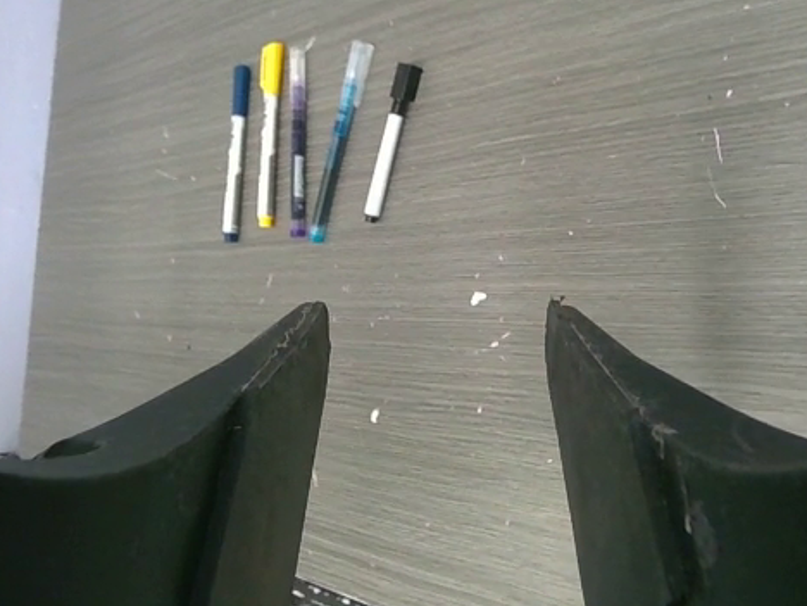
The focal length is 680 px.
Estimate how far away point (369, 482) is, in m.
0.425
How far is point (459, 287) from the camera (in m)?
0.399
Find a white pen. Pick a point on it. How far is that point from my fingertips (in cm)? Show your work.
Where the fingertips would meet: at (430, 313), depth ~ 14.9 cm
White pen: at (406, 85), depth ~ 42.7 cm
Forward = object depth - fingertip depth = 42.7 - 14.9 = 27.8 cm
Right of the fingertips ~ -2.0 cm
Down from the fingertips ~ -11.0 cm
Straight-line distance = sqrt(forward**2 + right**2 + down**2) = sqrt(27.8**2 + (-2.0)**2 + (-11.0)**2) = 30.0 cm
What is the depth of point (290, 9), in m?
0.520
